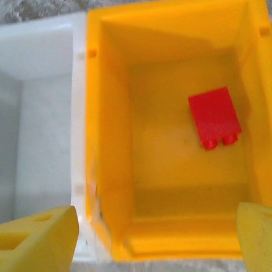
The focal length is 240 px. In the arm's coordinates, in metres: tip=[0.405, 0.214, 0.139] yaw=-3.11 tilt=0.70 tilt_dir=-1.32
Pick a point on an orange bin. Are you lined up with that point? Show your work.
Orange bin: at (110, 162)
Where the gripper would land if it went straight down: (182, 198)
Error right in the image ≈ -0.042 m
Error up in the image ≈ 0.027 m
Image right, in the arm's axes = (cos(yaw), sin(yaw)) = (cos(-3.11), sin(-3.11)) = (-1.000, -0.032)
Image up, in the arm's axes = (-sin(yaw), cos(yaw)) = (0.032, -1.000)
Move = error right · image right + error up · image up = -0.042 · (-1.000, -0.032) + 0.027 · (0.032, -1.000) = (0.043, -0.026) m
New position = tip + move = (0.405, 0.214) + (0.043, -0.026) = (0.448, 0.188) m
Distance to move = √(0.043² + (-0.026)²) = 0.050 m
Lined up (within 0.02 m)? 0.050 ≥ 0.02, so no
